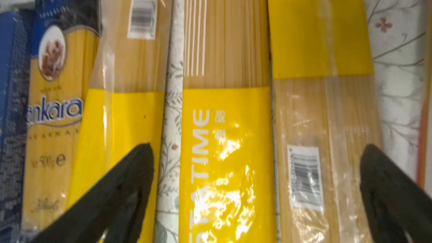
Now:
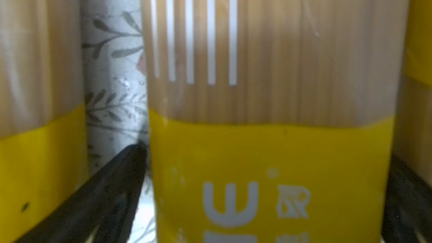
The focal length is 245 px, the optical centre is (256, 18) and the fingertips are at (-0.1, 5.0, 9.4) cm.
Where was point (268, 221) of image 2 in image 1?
[212, 124]
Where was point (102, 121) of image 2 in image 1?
[169, 104]
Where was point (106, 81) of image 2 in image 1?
[172, 87]
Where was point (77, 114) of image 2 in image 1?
[162, 94]
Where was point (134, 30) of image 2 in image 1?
[182, 67]
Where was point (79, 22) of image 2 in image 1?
[166, 64]
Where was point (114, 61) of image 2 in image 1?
[175, 79]
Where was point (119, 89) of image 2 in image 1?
[176, 90]
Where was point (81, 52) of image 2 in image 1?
[166, 76]
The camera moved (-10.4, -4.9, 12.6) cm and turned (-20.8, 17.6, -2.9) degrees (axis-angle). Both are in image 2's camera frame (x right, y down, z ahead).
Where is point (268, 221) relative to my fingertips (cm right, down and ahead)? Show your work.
Match in image 1: (212, 124)
Lens distortion: small
Without the rotation = (212, 124) rotated by (20.8, -17.6, 2.9) degrees = (131, 30)
Shift in y = 30 − 221 = -191 px
Pixels from centre = 30 − 18 = 12 px
Depth = (focal length × move down − pixels from centre × move ahead) / shift = (245 × (-4.9) − 12 × 12.6) / (-191) = (-1200.5 − 151.2) / (-191) = -1351.7 / (-191) = 7.1 cm
Right of the camera ≈ 0.4 cm
Down from the camera ≈ 5.5 cm
Offset = (right, down, depth) − fingertips = (0.4, 5.5, 7.1) − (-0.1, 5.0, 9.4) = (0.5, 0.5, -2.3) cm
Is that point where the fingertips would close? yes
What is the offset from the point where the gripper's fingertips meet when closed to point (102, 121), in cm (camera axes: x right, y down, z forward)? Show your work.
Match in image 1: (169, 104)
Lens distortion: small
Without the rotation = (169, 104) rotated by (20.8, -17.6, 2.9) degrees = (76, 11)
Shift in y = 11 − 121 = -110 px
Pixels from centre = 11 − 18 = -7 px
Depth = (focal length × move down − pixels from centre × move ahead) / shift = (245 × (-4.9) − (-7) × 12.6) / (-110) = (-1200.5 − (-88.2)) / (-110) = -1112.3 / (-110) = 10.1 cm
Right of the camera ≈ -6.4 cm
Down from the camera ≈ 4.0 cm
Offset = (right, down, depth) − fingertips = (-6.4, 4.0, 10.1) − (-0.1, 5.0, 9.4) = (-6.3, -1.0, 0.7) cm
Is that point where the fingertips would close? no
